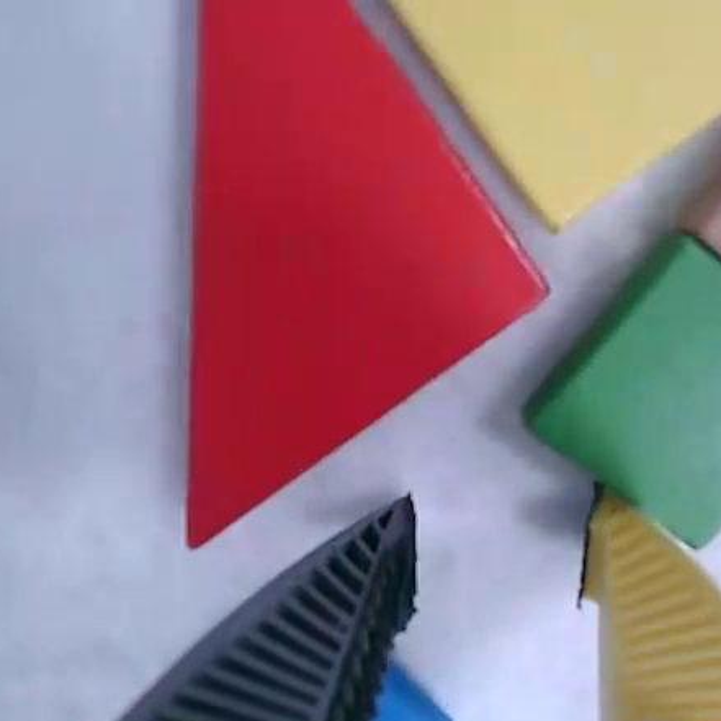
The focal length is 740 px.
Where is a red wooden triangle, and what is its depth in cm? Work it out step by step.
Location: (319, 280)
Edges: (193, 272), (542, 279)
Size in the image = sqrt((542 - 193)^2 + (279 - 272)^2) = 349 px
Real size: about 4.8 cm
Distance from the camera = focal length * real size / size in the image = 740 * 4.8 / 349 = 10.2 cm
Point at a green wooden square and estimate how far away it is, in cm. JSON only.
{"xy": [695, 383], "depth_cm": 10.5}
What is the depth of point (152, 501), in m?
0.123
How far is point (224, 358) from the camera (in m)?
0.106
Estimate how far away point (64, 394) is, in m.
0.117
